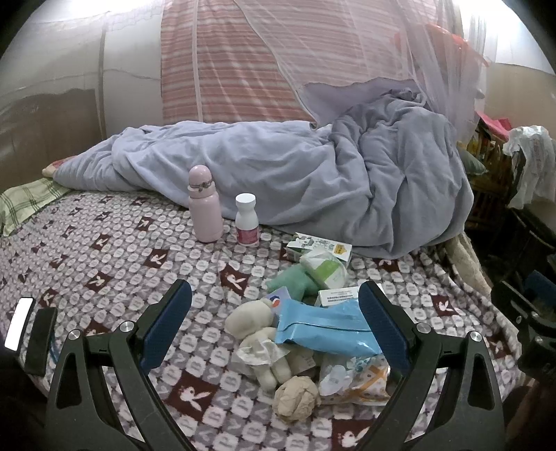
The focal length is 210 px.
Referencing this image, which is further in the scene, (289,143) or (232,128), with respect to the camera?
(232,128)

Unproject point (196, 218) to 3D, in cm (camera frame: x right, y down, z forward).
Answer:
(-16.5, -1.6, 42.8)

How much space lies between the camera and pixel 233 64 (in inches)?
44.46

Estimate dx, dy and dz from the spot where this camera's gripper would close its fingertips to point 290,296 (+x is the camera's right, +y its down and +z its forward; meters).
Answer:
(0.023, 0.066, 0.168)

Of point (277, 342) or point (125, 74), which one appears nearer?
point (277, 342)

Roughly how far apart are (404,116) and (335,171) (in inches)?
8.66

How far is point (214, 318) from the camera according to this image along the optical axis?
11.57 inches

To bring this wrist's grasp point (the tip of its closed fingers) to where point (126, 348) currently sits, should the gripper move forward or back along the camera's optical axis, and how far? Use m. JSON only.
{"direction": "back", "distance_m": 0.077}

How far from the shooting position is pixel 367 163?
0.409 metres

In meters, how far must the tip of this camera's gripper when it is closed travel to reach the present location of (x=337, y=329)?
0.138

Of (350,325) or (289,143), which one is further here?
(289,143)

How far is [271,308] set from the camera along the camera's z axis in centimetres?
26.3

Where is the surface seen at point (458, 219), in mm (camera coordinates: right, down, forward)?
(386, -14, 327)

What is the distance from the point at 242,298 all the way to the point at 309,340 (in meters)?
0.158

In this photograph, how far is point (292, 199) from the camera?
43.1cm

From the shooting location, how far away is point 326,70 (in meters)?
0.383

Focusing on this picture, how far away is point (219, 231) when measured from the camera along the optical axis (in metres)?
0.462

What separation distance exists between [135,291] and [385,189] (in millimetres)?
505

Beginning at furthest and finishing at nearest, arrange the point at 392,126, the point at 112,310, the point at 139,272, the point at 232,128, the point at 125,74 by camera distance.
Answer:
the point at 125,74, the point at 232,128, the point at 392,126, the point at 139,272, the point at 112,310

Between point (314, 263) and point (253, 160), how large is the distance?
0.904 feet

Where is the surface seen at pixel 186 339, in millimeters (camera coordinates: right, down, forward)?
(-124, 158, 250)

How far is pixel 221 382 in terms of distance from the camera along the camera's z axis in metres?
0.205

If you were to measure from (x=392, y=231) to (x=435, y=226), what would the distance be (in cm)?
9.6

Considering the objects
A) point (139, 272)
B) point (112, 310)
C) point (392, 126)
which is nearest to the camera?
point (112, 310)

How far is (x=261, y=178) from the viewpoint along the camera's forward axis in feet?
1.477

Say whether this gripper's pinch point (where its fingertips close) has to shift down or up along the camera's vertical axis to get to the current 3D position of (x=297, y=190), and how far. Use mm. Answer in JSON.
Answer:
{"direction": "up", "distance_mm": 107}

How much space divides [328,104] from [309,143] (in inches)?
5.77
